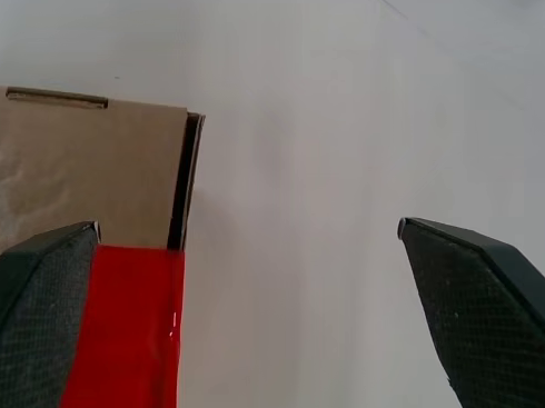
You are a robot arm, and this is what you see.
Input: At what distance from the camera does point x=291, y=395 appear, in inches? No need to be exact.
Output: Approx. 6 inches.
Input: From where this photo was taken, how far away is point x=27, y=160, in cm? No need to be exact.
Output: Approx. 13 centimetres.
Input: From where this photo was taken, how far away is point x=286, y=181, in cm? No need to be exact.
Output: Approx. 21 centimetres.
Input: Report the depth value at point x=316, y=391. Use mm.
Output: Approx. 162 millimetres.
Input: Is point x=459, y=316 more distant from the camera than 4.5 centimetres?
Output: Yes.
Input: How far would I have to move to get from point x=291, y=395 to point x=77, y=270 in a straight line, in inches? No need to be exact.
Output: Approx. 4 inches.
